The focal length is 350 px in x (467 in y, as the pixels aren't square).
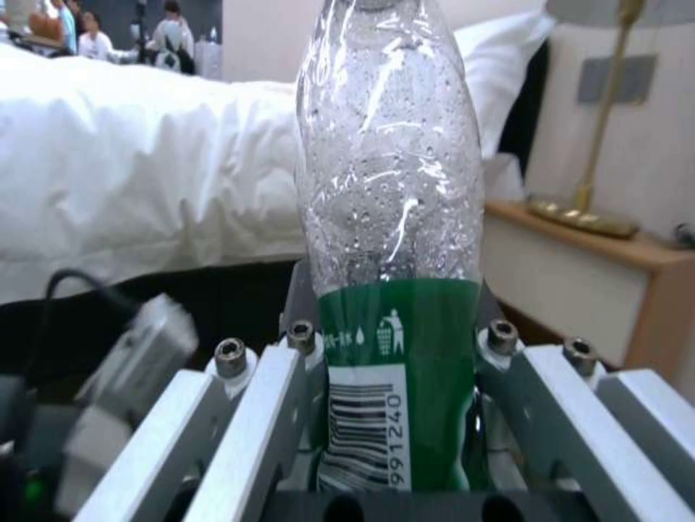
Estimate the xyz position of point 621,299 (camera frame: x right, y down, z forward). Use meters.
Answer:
(0.514, 0.051, 0.652)

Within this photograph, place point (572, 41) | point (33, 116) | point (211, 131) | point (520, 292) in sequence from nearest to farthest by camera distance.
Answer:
point (33, 116)
point (211, 131)
point (520, 292)
point (572, 41)

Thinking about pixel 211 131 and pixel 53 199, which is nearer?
pixel 53 199

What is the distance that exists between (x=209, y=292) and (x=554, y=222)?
2.463 ft

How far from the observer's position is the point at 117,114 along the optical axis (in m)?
0.501

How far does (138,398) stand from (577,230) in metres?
0.825

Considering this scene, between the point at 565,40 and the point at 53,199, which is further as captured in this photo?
the point at 565,40

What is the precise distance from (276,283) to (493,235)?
1.759 ft

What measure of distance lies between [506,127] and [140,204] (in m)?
1.085

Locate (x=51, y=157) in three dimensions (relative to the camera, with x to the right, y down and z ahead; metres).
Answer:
(-0.393, -0.104, 0.460)

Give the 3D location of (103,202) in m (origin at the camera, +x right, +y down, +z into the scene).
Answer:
(-0.350, -0.065, 0.498)

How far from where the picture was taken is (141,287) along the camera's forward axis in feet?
1.934

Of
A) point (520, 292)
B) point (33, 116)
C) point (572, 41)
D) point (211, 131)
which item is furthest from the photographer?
point (572, 41)

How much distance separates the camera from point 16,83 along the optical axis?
0.449m

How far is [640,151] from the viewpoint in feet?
3.107

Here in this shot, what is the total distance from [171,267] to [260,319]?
0.724 ft

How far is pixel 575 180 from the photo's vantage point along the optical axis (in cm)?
107.0

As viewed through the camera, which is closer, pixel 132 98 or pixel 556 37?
pixel 132 98

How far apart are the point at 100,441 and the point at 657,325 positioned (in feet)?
2.927

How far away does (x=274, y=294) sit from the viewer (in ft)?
2.524

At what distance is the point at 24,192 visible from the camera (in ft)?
1.473

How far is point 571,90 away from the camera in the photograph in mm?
1079

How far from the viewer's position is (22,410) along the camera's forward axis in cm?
19.0
